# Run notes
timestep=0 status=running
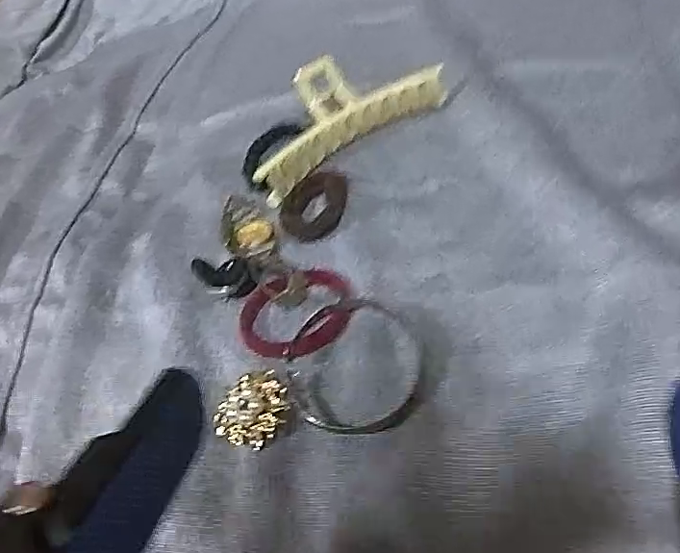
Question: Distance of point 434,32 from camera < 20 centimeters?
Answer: No

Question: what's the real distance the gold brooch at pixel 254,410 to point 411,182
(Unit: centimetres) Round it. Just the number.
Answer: 15

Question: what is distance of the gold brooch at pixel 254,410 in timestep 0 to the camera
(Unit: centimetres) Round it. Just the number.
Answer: 26

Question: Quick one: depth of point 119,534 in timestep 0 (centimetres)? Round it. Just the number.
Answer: 8

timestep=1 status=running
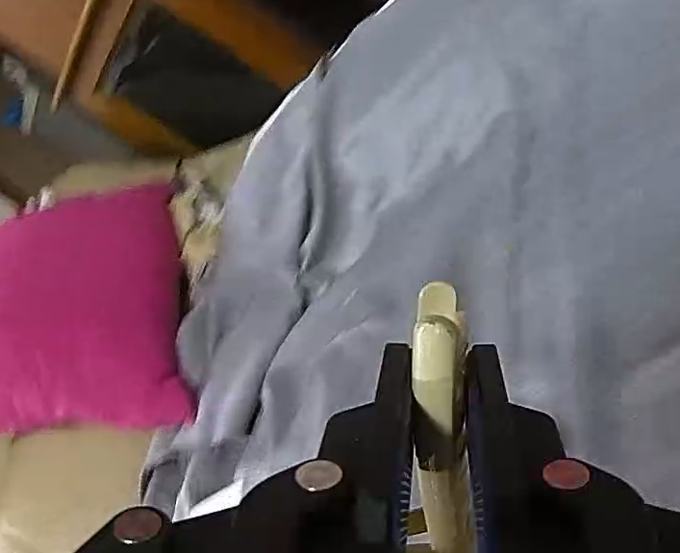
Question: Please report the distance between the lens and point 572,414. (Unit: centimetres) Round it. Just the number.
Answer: 26

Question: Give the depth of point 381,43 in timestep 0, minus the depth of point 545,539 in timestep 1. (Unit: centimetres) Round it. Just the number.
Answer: 37

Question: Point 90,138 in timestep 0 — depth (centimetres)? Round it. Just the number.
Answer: 48

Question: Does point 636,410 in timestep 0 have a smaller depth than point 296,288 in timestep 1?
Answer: Yes

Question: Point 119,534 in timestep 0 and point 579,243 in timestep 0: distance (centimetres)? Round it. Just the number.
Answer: 23

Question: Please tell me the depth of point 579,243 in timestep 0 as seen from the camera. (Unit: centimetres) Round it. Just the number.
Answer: 26

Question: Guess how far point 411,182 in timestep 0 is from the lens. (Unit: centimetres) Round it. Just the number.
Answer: 32

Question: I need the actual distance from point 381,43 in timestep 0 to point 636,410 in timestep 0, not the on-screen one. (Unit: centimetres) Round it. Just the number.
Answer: 34

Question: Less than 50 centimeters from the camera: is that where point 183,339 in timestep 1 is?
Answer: No

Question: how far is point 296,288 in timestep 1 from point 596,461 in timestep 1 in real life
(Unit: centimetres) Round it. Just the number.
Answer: 43

